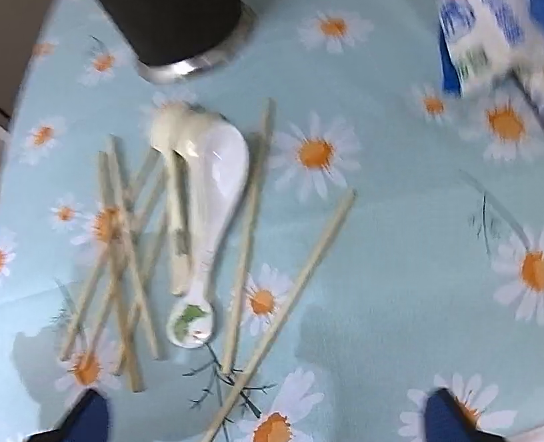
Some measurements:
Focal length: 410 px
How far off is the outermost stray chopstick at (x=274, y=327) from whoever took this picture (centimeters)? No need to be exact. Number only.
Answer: 23
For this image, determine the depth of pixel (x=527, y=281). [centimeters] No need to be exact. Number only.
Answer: 20
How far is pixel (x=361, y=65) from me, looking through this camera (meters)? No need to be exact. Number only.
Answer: 0.29
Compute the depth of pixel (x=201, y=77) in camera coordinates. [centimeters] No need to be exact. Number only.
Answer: 33
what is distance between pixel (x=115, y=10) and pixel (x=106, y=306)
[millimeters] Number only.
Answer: 226
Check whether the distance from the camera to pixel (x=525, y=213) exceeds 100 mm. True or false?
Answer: true
